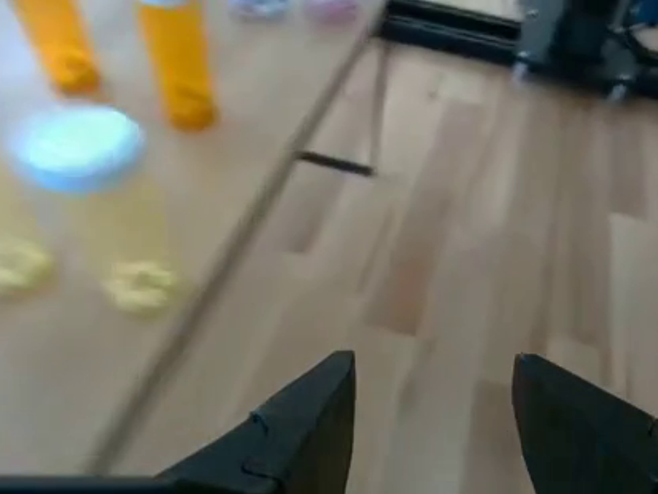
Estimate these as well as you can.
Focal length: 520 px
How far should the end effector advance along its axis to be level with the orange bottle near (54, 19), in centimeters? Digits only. 14.1
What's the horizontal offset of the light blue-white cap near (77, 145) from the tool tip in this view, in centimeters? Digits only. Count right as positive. -8.7
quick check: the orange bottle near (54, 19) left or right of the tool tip left
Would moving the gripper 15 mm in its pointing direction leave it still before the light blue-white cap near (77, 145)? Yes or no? yes
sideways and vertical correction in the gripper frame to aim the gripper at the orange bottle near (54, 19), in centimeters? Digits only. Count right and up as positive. -15.3, 8.8
